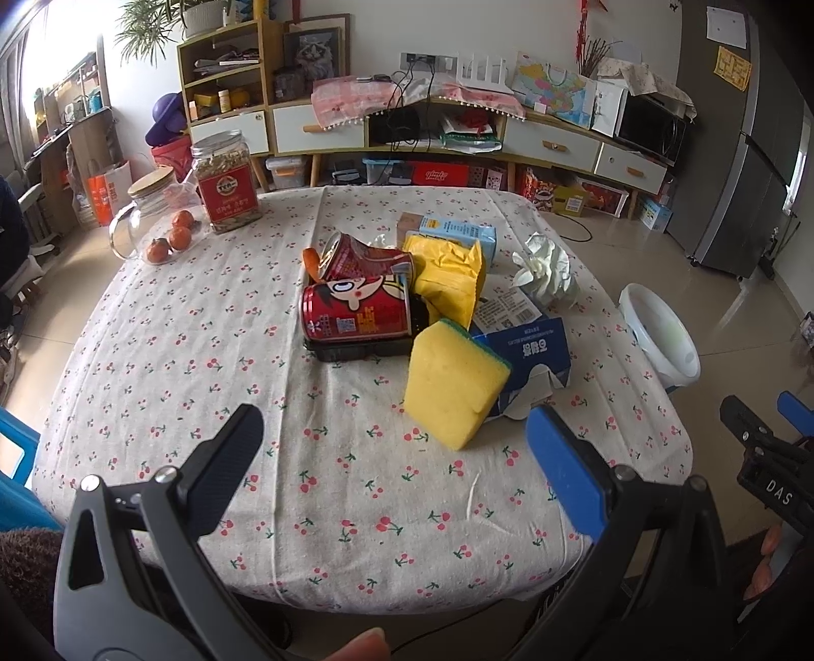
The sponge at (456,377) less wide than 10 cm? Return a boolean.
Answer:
True
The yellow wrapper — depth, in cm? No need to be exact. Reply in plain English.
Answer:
In this image, the depth of the yellow wrapper is roughly 26 cm.
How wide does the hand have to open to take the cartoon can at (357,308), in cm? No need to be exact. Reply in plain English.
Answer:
The estimated width of the cartoon can at (357,308) is 5 cm.
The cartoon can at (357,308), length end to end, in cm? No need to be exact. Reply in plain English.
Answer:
The longest side of the cartoon can at (357,308) is approximately 8 cm.
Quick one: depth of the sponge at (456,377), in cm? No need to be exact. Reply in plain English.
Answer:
Measured from the camera, the sponge at (456,377) is 18 cm away.
